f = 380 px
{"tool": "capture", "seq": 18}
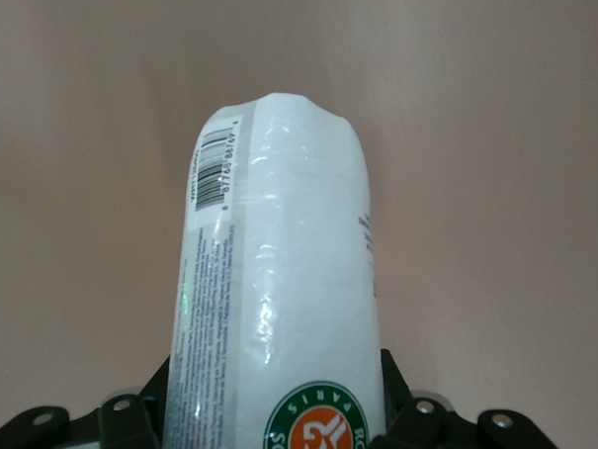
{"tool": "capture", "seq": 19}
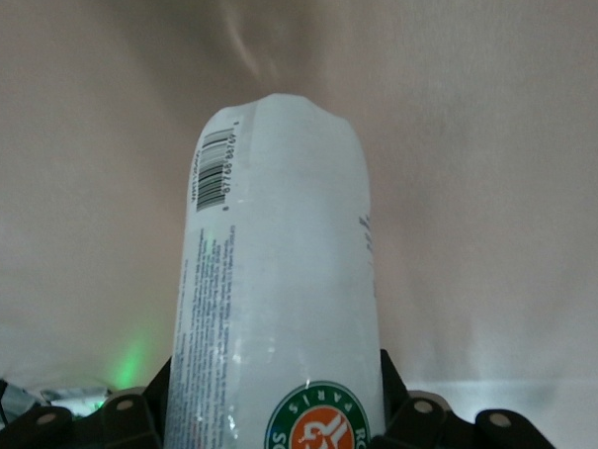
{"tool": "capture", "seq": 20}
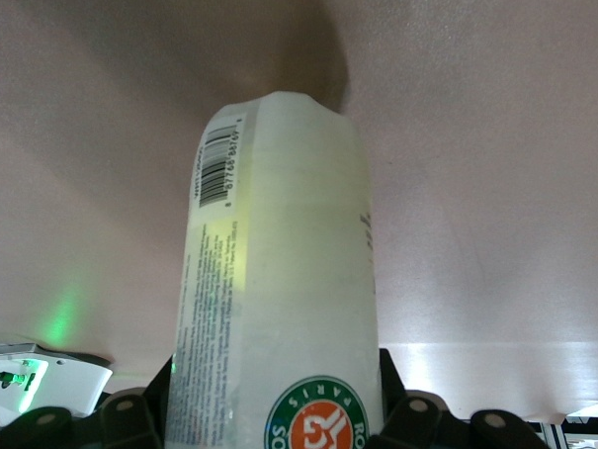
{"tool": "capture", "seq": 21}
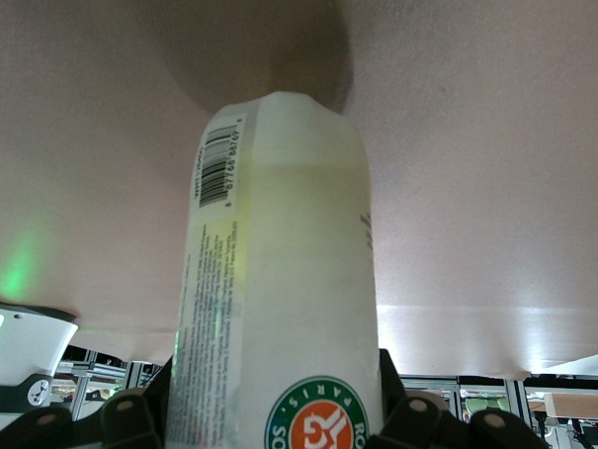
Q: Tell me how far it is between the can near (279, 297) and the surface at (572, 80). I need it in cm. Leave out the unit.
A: 15.5
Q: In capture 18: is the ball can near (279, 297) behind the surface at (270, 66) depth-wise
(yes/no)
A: no
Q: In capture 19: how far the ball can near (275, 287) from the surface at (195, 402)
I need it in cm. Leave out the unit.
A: 3.9
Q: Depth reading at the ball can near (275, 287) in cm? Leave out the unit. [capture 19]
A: 11.2
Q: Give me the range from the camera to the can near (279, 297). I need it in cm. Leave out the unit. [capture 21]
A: 11.2
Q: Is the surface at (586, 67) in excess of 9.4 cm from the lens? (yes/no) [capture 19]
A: yes
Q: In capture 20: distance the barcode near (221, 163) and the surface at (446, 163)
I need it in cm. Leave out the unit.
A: 13.9
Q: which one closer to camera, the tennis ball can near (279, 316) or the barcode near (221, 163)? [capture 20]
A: tennis ball can
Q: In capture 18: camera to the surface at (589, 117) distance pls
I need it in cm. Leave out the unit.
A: 23.0
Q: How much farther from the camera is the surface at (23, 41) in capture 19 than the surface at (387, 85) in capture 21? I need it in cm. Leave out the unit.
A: 6.0
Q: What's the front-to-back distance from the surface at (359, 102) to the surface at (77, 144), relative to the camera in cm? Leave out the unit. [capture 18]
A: 4.1
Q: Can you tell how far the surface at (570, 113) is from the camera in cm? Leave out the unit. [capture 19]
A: 22.3
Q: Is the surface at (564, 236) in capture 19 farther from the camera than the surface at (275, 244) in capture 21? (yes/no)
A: yes
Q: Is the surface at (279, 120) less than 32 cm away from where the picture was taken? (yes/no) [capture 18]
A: yes
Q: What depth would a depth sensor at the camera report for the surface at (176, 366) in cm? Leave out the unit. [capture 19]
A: 11.7
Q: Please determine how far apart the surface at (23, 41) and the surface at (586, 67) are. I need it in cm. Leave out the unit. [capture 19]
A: 31.9
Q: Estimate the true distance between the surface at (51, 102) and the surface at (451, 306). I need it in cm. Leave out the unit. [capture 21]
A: 44.5
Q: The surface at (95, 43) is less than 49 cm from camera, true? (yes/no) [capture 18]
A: yes
